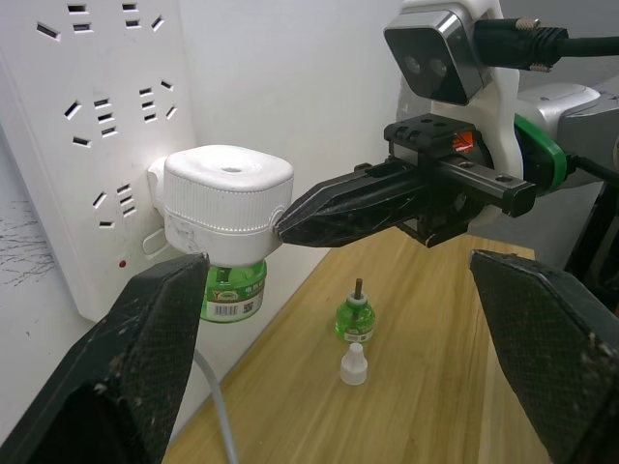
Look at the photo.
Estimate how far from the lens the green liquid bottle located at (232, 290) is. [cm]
18.0 cm
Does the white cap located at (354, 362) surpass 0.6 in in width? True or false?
true
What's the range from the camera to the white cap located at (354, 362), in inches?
14.5 in
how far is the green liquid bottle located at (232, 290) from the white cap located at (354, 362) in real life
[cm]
22.9 cm
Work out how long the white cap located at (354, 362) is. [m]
0.041 m
